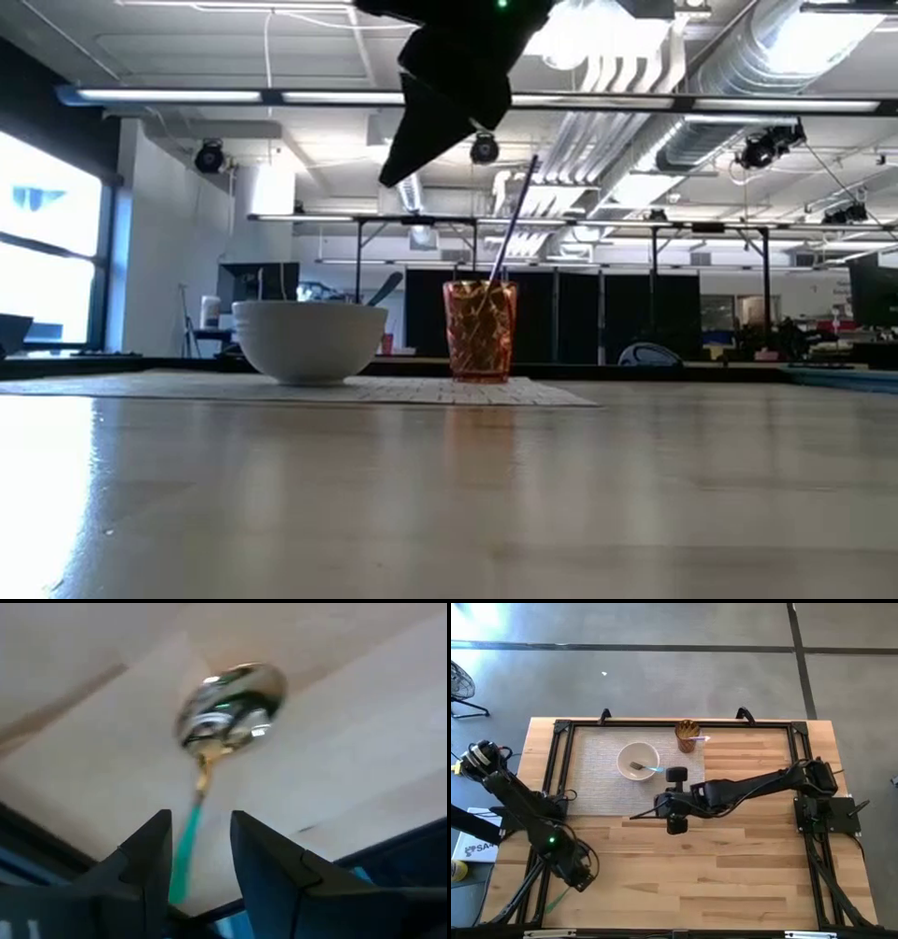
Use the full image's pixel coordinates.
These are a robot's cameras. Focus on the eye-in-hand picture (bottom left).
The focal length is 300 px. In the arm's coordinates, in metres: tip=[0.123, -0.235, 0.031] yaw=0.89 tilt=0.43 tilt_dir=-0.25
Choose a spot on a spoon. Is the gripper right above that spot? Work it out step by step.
Spoon: at (231, 697)
Spot straight below the gripper: (178, 738)
Gap right in the image ~ 0.024 m
Gap up in the image ~ 0.022 m
Image right, in the arm's axes = (cos(yaw), sin(yaw)) = (cos(0.89), sin(0.89)) = (0.629, 0.777)
Image up, in the arm's axes = (-sin(yaw), cos(yaw)) = (-0.777, 0.629)
Move = gap right * image right + gap up * image up = 0.024 * (0.629, 0.777) + 0.022 * (-0.777, 0.629) = (-0.002, 0.032) m
New position = tip + move = (0.123, -0.235) + (-0.002, 0.032) = (0.121, -0.203) m
Length of the move = sqrt((-0.002)**2 + 0.032**2) = 0.032 m
Lined up (within 0.02 m)? 0.032 >= 0.02, so no
